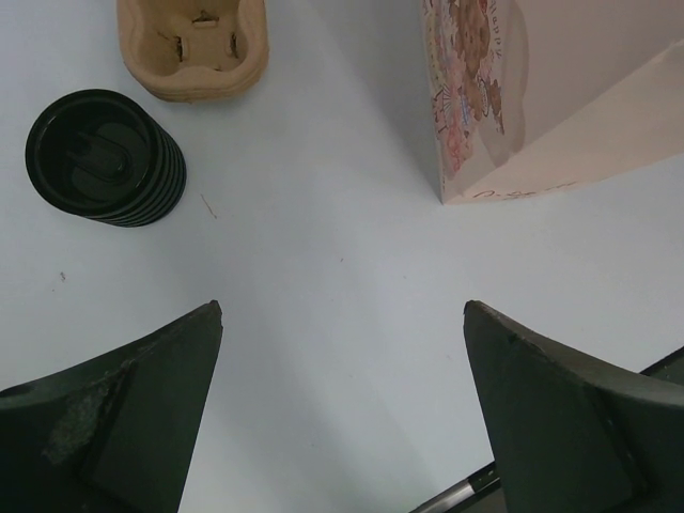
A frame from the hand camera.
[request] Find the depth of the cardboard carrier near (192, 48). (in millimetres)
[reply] The depth is 344 mm.
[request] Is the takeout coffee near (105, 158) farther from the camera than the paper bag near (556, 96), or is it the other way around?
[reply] My answer is the takeout coffee.
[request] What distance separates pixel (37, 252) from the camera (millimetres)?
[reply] 358 mm, roughly.
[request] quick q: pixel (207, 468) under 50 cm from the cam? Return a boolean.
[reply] True
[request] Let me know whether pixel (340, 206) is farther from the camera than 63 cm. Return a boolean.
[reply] False
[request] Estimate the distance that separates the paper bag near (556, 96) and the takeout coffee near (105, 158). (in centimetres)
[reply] That's roughly 29.5 cm.
